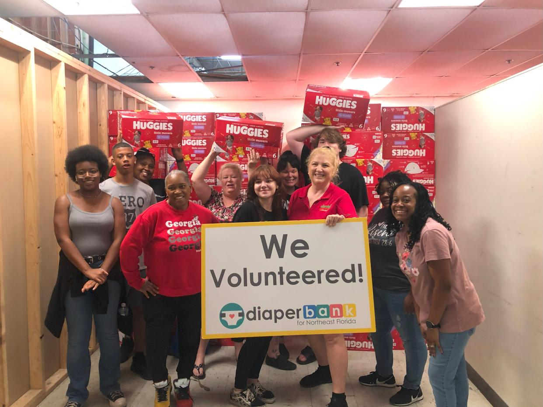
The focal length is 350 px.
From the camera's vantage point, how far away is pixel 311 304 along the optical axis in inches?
70.1

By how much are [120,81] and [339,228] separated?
17.9 ft

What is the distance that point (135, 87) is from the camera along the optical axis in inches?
242

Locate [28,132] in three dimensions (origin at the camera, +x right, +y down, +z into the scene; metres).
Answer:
(-1.50, -0.44, 2.16)

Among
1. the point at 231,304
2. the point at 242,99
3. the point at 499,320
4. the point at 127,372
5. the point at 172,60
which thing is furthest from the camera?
the point at 242,99

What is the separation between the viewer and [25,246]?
7.17 feet

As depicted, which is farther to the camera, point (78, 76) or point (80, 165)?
point (78, 76)

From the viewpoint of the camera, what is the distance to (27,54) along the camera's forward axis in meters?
2.13

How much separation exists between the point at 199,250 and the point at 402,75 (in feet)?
16.3

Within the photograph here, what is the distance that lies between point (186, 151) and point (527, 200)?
2545 mm

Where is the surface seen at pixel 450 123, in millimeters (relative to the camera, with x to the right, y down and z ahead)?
(1384, -617, 2701)

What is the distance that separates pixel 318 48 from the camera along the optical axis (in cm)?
443

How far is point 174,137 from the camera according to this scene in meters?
2.66

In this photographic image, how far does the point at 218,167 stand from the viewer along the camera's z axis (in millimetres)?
3156

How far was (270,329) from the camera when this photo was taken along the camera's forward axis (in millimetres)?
1773

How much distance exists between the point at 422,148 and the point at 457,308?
1.71 metres

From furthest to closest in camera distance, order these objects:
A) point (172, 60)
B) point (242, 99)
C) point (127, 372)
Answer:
point (242, 99)
point (172, 60)
point (127, 372)

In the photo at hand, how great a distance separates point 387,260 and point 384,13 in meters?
2.69

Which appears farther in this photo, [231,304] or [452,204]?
[452,204]

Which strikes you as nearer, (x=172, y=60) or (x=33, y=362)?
(x=33, y=362)

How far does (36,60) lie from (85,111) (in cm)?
51

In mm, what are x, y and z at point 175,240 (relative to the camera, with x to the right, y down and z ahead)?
(-521, 201, 1898)

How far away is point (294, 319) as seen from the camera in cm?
178
